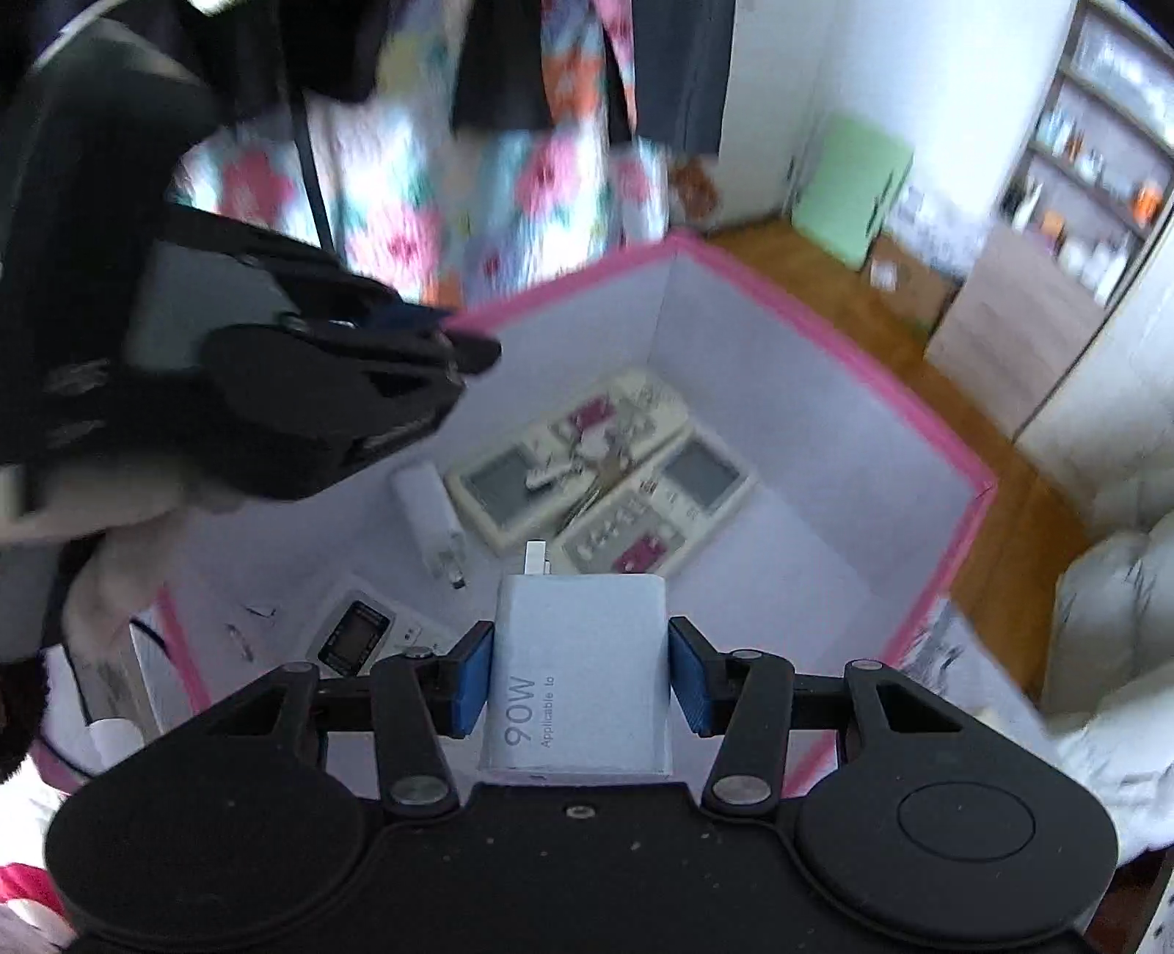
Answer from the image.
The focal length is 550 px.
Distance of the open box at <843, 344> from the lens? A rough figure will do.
222 millimetres

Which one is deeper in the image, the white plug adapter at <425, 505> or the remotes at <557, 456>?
the remotes

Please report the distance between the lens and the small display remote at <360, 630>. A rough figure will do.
232 millimetres

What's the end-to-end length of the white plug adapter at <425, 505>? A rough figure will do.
61 millimetres

